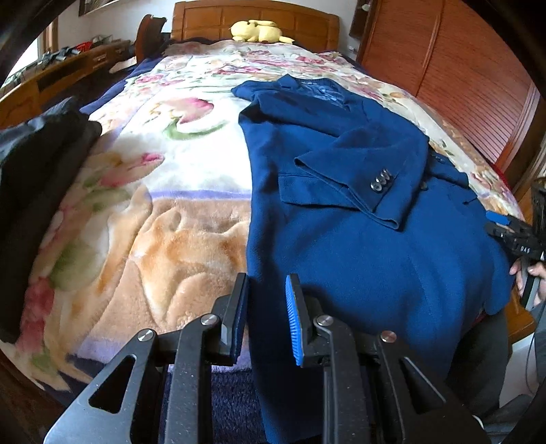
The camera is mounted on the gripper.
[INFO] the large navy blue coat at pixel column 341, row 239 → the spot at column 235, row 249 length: 8.5 cm
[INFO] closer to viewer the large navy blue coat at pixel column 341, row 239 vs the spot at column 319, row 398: The spot at column 319, row 398
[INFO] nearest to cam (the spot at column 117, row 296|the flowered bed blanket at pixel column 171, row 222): The spot at column 117, row 296
